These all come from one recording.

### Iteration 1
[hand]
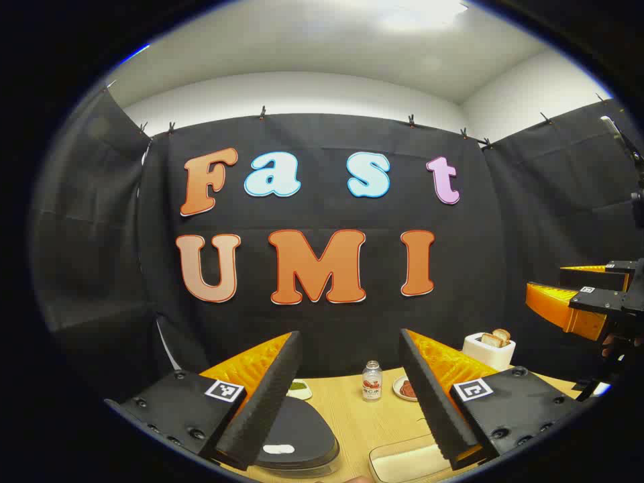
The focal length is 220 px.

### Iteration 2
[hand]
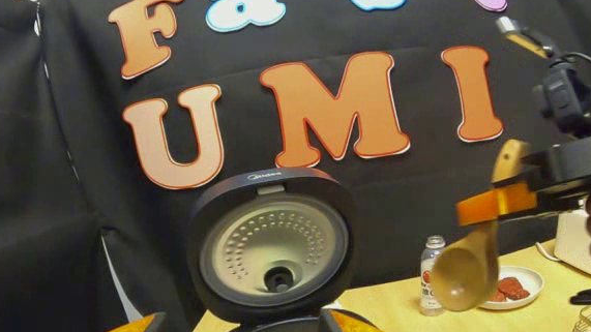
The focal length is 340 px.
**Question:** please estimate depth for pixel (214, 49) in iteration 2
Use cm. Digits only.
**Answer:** 88.2

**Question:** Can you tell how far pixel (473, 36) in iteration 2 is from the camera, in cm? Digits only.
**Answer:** 78.4

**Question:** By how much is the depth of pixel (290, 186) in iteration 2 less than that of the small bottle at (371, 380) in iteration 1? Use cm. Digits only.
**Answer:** 13.1

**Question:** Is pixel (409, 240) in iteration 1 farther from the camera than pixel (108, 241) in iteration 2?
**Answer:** No

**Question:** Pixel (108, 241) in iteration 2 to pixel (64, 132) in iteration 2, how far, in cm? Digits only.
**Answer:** 46.1

